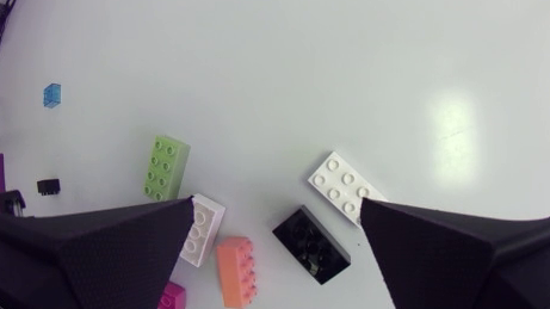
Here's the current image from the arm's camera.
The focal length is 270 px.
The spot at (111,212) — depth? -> 0.071 m.
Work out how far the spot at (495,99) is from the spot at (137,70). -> 0.379 m.
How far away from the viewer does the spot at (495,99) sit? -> 0.184 m.
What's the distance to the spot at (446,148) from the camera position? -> 0.199 m.
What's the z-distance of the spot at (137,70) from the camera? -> 0.279 m.
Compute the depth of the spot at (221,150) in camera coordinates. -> 0.251 m.
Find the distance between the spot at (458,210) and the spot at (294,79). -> 0.189 m.
